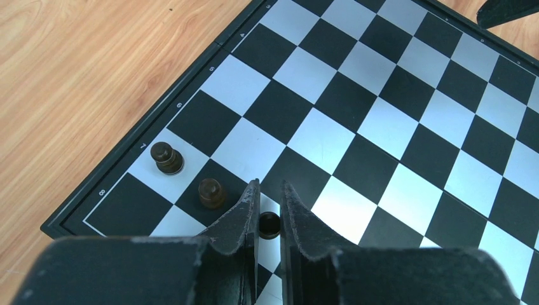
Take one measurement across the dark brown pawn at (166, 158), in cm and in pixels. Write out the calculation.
True size: about 1.4 cm
Opposite edges: (157, 167), (175, 150)
Apparent size = sqrt((175 - 157)^2 + (167 - 150)^2) = 25 px
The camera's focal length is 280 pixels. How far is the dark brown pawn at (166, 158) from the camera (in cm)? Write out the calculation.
Depth = focal length * true size / apparent size = 280 * 1.4 / 25 = 15.7 cm
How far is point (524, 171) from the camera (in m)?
0.201
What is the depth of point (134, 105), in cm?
20.0
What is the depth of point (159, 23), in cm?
22.3
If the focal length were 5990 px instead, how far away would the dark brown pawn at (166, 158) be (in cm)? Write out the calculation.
Depth = focal length * true size / apparent size = 5990 * 1.4 / 25 = 335.4 cm
